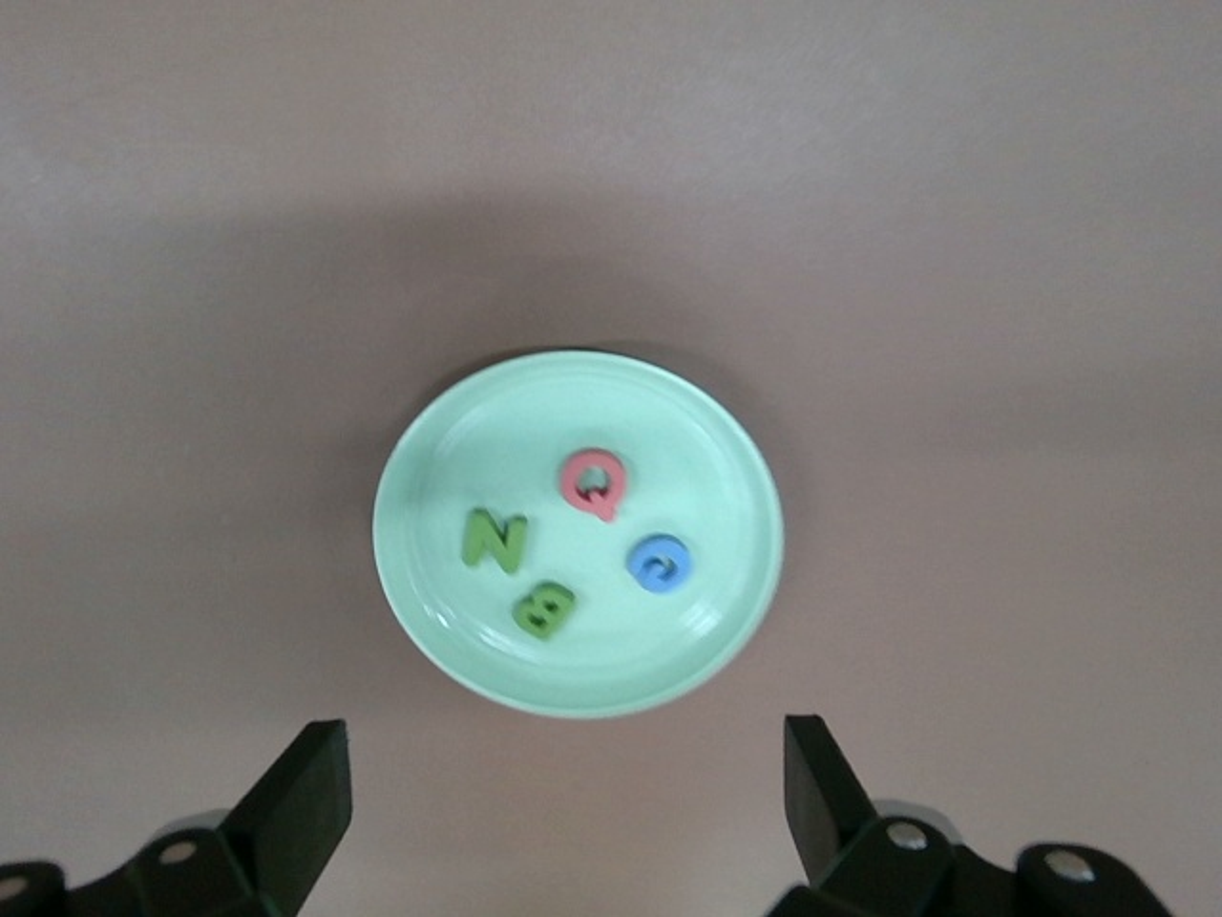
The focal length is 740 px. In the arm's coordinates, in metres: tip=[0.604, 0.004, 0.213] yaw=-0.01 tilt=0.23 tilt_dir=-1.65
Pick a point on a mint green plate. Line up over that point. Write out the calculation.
Mint green plate: at (489, 444)
Spot straight below the gripper: (595, 435)
Offset right in the image ≈ -0.052 m
Offset up in the image ≈ -0.004 m
Image right, in the arm's axes = (cos(yaw), sin(yaw)) = (cos(-0.01), sin(-0.01)) = (1.000, -0.010)
Image up, in the arm's axes = (-sin(yaw), cos(yaw)) = (0.010, 1.000)
Move = offset right × image right + offset up × image up = -0.052 × (1.000, -0.010) + (-0.004) × (0.010, 1.000) = (-0.052, -0.003) m
New position = tip + move = (0.604, 0.004) + (-0.052, -0.003) = (0.552, 0.001) m
Length of the move = √((-0.052)² + (-0.003)²) = 0.052 m
Lined up to begin with (within 0.02 m)? 0.052 ≥ 0.02, so no
